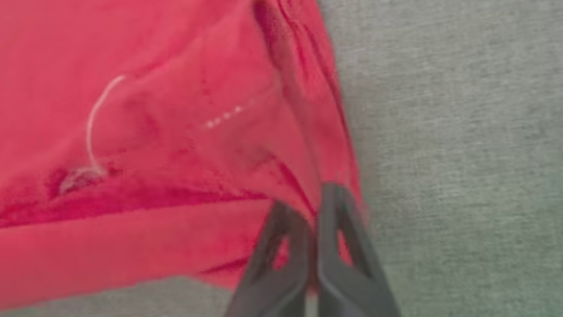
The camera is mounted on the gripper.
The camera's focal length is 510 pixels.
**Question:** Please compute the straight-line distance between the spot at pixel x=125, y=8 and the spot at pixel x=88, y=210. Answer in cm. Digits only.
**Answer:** 8.9

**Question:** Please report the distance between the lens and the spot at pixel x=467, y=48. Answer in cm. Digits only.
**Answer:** 15.2

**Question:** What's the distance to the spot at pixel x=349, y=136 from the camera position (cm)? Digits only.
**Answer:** 15.5

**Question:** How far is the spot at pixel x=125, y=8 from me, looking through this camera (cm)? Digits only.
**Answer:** 21.2

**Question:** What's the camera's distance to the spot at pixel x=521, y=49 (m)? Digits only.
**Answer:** 0.145

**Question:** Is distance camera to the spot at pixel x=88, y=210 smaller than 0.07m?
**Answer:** no

